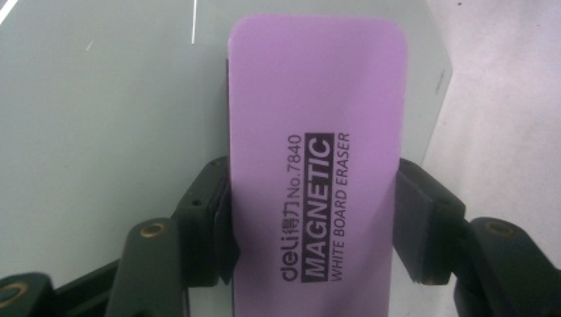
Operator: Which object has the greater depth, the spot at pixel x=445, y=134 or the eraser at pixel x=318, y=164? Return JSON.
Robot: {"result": "spot at pixel x=445, y=134"}
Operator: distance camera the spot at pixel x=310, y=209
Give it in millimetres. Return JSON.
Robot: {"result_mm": 84}
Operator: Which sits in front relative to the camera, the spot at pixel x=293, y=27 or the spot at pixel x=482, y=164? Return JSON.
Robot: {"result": "spot at pixel x=293, y=27"}
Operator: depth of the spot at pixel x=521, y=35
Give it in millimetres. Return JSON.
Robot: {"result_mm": 222}
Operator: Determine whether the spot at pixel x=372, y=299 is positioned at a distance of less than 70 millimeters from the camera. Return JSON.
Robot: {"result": false}
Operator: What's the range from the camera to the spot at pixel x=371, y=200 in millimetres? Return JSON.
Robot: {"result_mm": 86}
